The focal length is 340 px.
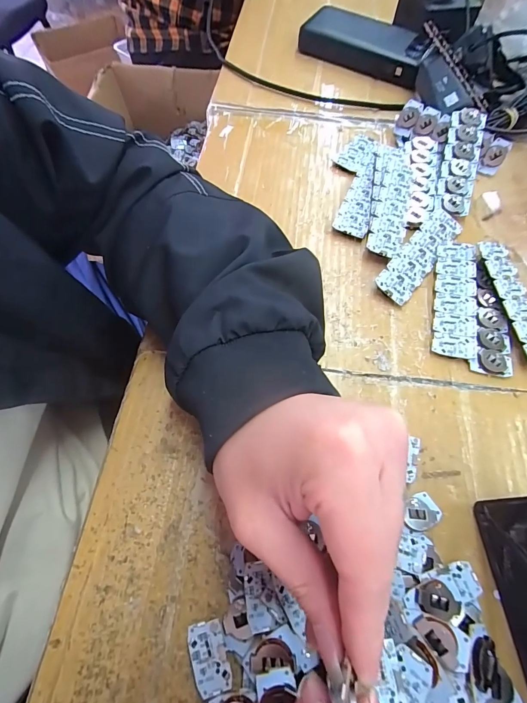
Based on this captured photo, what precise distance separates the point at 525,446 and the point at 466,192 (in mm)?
221

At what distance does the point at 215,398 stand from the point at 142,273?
0.10 metres

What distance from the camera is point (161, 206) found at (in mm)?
214

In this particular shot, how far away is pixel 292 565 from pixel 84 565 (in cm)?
13.0

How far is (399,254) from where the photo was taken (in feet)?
0.91

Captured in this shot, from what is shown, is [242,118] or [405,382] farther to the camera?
[242,118]

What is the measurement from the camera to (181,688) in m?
0.17

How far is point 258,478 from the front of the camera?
135mm

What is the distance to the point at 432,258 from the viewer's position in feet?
0.92

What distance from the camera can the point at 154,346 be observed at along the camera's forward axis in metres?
0.25

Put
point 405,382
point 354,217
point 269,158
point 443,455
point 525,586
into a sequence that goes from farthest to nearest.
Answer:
1. point 269,158
2. point 354,217
3. point 405,382
4. point 443,455
5. point 525,586

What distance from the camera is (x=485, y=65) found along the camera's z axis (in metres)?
0.34

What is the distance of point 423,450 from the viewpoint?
21.7 centimetres

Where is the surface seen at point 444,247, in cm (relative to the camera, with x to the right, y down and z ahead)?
(15.2, -8.7, 28.5)

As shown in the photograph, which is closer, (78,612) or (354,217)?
(78,612)

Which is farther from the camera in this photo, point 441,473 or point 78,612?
point 441,473

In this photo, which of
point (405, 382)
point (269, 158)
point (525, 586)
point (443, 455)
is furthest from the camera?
point (269, 158)

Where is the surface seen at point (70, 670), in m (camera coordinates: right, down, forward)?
(-0.096, 0.159, 0.170)

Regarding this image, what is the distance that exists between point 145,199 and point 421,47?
0.39 m

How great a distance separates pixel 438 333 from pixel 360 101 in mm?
292

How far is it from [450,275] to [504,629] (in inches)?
8.98

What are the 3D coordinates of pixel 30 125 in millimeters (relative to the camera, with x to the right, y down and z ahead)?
(-123, -119, 179)

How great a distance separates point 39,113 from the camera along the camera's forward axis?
0.590 feet
